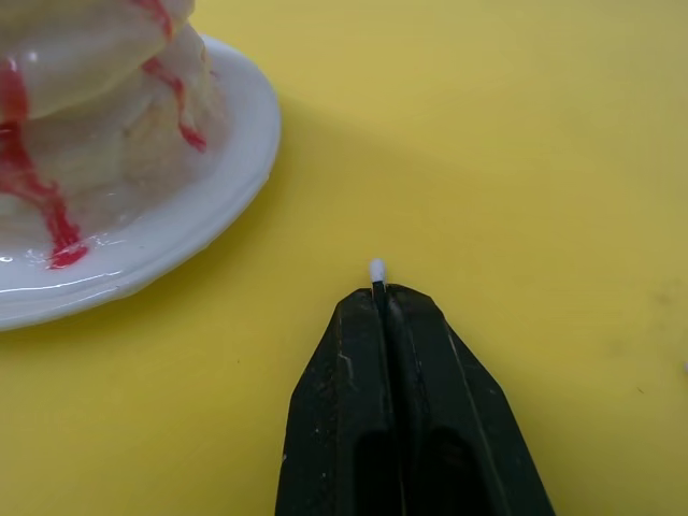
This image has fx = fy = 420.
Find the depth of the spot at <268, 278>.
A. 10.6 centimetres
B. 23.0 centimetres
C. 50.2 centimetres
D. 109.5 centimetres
A
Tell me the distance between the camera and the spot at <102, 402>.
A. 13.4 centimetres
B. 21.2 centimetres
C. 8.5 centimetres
C
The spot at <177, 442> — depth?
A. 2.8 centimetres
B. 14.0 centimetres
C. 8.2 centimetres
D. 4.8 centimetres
C
